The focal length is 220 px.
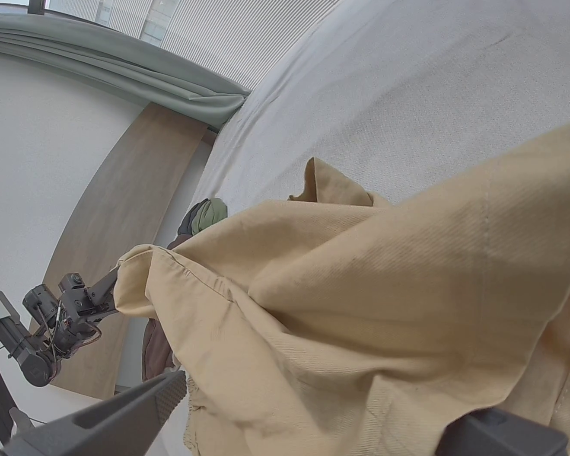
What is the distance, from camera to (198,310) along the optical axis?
200mm

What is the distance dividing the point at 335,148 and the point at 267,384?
0.216 metres

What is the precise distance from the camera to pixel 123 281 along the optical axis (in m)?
0.255

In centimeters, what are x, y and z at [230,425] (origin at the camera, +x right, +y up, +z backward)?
(-5.3, -18.4, -15.8)

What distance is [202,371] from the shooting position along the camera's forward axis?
160 mm

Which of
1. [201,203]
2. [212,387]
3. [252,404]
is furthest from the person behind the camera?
[201,203]

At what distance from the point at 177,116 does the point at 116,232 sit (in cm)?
78.8

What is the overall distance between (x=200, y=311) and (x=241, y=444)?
131 mm

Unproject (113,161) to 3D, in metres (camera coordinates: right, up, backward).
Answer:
(-0.823, 0.347, -0.921)

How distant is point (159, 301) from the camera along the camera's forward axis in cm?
21.4

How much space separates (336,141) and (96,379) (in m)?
1.034

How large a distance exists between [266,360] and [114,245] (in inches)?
37.80

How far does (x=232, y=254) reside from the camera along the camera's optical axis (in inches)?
7.36

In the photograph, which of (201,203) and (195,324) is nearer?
(195,324)

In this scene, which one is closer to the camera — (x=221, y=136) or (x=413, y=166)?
(x=413, y=166)

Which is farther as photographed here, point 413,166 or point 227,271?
point 227,271

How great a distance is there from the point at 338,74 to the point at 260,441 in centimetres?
42.7

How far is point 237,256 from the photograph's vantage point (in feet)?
0.599

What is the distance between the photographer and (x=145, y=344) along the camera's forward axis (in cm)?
45.2

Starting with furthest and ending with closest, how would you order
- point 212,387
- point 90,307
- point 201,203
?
point 201,203
point 90,307
point 212,387

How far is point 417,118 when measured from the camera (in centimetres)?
14.7

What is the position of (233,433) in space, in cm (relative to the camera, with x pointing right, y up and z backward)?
(-4.9, -18.7, -15.0)

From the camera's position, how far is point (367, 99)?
0.209 metres
